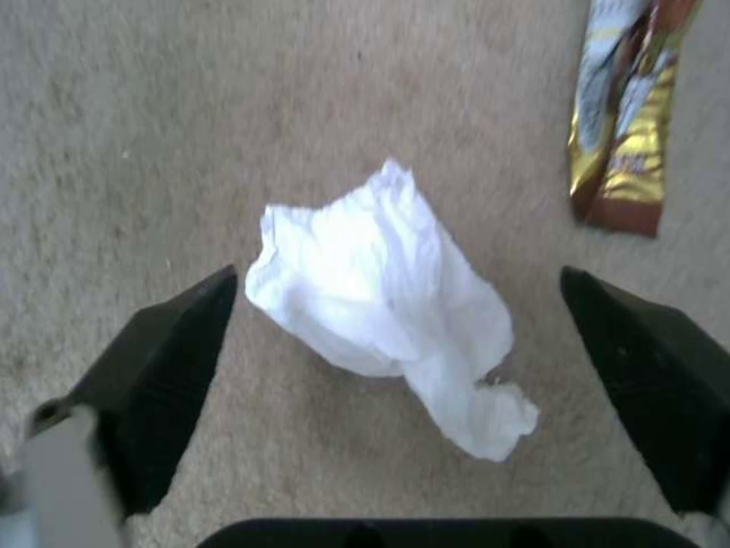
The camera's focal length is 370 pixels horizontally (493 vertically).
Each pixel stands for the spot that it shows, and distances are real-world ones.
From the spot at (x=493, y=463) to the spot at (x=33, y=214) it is 205 mm.
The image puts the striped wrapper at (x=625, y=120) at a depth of 145 mm.
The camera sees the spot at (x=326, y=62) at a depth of 153 mm.
